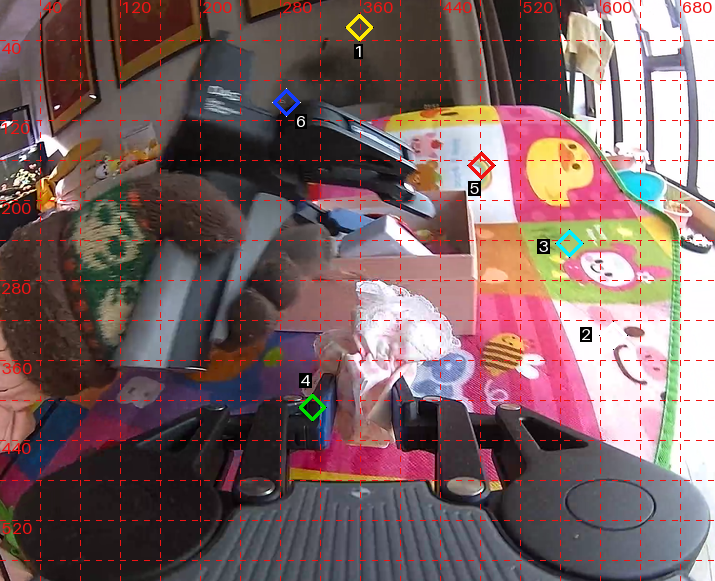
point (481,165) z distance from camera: 0.508 m
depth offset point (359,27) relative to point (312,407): 1.047 m
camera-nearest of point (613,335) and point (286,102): Point (613,335)
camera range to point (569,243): 0.399 m
